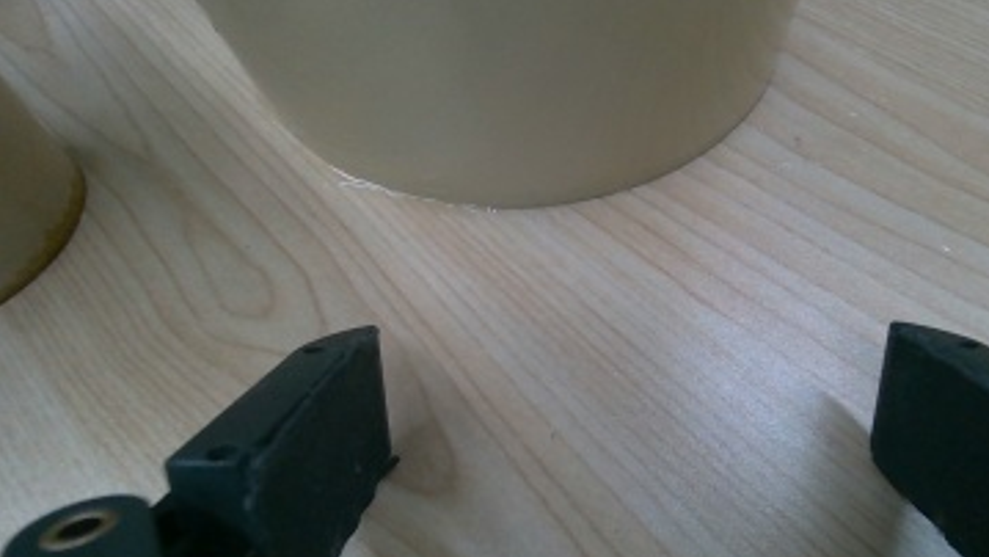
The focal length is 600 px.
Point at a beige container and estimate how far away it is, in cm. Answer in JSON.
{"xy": [502, 95], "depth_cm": 9.8}
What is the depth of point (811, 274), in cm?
11.7
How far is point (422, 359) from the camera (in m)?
0.108
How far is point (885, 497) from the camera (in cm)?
9.6
